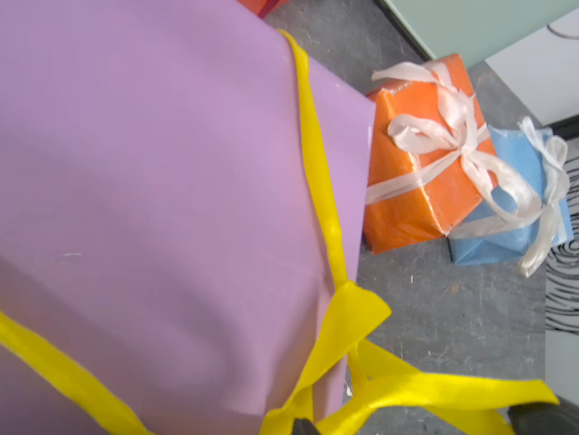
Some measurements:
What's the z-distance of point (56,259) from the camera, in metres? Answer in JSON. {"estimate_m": 0.080}
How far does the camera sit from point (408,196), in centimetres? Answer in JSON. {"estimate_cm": 31.8}
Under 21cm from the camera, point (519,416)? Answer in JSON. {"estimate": true}
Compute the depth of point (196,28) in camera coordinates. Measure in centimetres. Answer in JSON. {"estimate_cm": 12.5}
